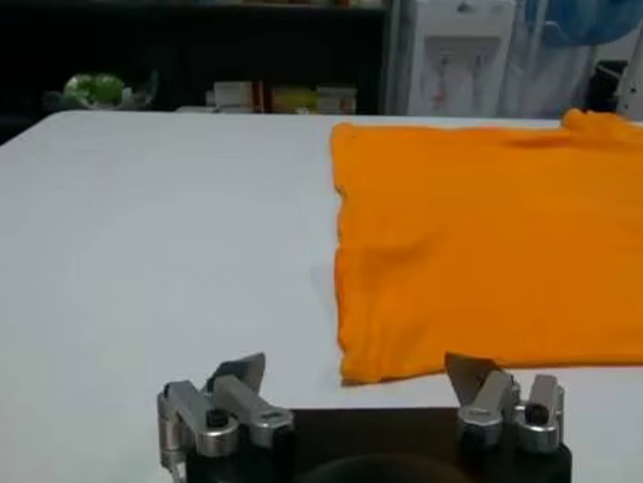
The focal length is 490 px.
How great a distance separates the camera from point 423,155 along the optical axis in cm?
57.4

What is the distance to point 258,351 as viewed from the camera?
11.97 inches

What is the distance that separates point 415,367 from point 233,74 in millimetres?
1748

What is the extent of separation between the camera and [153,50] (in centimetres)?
180.1

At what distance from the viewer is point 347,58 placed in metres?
1.806

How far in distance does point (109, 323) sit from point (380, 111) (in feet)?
5.351

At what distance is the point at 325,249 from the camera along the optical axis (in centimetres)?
40.4

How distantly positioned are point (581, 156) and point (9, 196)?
2.082 ft

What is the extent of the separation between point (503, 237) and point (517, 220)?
3.9 centimetres

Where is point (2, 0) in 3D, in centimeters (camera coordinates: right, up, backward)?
(-97.7, 73.6, -151.4)

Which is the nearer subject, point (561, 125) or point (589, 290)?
point (589, 290)

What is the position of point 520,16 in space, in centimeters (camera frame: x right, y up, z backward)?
(70.5, 79.4, -168.8)

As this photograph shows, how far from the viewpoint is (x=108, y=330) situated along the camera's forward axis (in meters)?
0.322

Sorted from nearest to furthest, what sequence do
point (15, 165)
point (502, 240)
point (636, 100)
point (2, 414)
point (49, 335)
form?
1. point (2, 414)
2. point (49, 335)
3. point (502, 240)
4. point (15, 165)
5. point (636, 100)

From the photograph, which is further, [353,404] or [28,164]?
[28,164]

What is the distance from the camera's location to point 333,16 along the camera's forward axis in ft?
5.668

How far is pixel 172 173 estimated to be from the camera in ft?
1.762

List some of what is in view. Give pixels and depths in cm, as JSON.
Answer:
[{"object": "shirt", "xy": [570, 239], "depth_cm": 41.4}]
